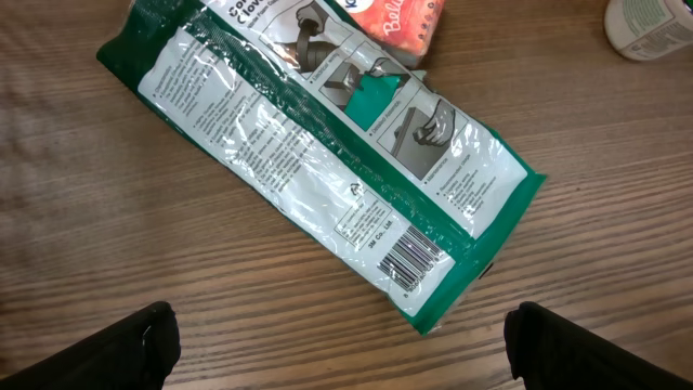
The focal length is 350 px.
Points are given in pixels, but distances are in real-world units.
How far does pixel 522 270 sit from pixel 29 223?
0.356m

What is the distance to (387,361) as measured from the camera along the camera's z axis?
0.850ft

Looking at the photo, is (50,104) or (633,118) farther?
(633,118)

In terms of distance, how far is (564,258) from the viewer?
0.930 feet

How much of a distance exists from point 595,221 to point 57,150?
0.409 m

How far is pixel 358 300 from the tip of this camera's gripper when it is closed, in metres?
0.169

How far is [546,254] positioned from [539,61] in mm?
159

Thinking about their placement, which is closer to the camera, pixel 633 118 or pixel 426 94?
pixel 426 94

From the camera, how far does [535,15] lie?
11.47 inches

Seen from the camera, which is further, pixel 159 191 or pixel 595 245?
pixel 595 245

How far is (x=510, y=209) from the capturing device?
0.780 ft

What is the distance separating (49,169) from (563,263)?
38.7 centimetres

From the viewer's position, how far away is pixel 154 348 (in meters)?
0.085

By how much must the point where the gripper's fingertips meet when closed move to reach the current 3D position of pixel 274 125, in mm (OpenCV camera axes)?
(-44, -77, 122)

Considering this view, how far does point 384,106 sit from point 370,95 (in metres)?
0.011

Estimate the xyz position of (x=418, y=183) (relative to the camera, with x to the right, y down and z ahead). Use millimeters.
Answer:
(45, -8, 225)

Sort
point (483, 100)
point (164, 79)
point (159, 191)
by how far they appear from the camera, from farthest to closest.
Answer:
point (483, 100), point (159, 191), point (164, 79)

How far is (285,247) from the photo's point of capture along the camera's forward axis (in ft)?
0.830

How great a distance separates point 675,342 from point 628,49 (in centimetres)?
25.1

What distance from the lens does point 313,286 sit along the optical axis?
254 millimetres

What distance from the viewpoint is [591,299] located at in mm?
285

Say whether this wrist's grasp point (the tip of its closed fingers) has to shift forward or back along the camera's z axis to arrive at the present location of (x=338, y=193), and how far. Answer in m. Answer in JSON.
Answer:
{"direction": "forward", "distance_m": 0.128}

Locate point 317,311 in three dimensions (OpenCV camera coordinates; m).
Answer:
(-0.021, 0.083, 0.254)

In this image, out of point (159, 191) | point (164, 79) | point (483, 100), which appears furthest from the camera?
point (483, 100)

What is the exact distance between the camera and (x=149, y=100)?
225mm

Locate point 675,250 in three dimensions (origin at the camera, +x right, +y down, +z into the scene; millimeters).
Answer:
(281, 47, 298)

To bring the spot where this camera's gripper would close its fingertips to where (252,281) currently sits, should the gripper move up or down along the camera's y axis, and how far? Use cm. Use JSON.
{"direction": "down", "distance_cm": 2.7}
